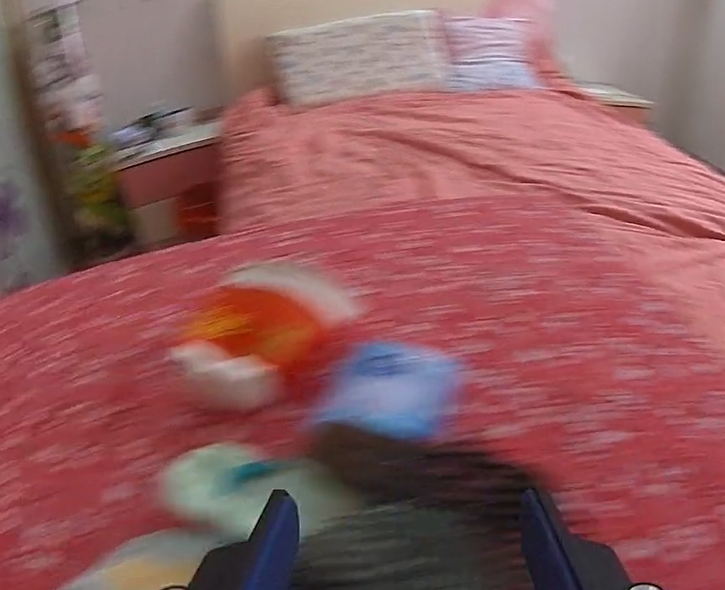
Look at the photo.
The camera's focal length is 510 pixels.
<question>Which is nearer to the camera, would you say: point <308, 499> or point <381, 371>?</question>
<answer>point <308, 499></answer>
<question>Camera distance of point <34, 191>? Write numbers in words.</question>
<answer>seventy-one inches</answer>
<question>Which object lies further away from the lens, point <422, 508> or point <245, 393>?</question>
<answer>point <245, 393></answer>
